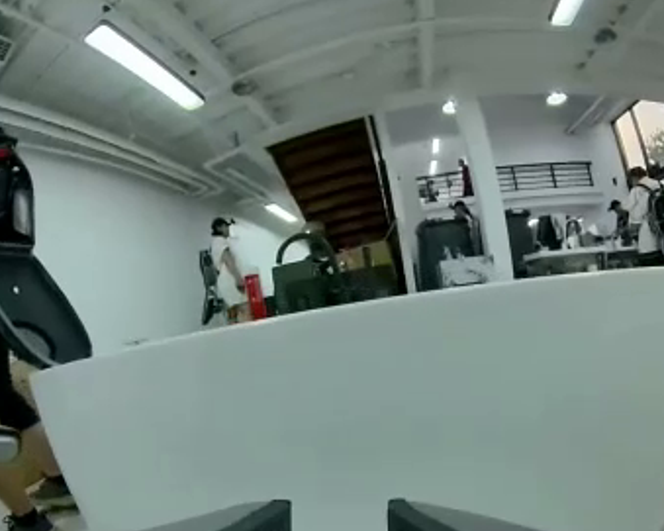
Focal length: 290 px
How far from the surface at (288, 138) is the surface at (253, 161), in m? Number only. 0.82
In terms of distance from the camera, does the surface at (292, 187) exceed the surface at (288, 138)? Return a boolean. True
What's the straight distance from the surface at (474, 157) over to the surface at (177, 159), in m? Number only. 3.21
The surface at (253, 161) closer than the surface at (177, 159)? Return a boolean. False
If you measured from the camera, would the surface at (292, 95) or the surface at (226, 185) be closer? surface at (292, 95)
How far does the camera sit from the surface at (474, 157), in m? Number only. 2.81
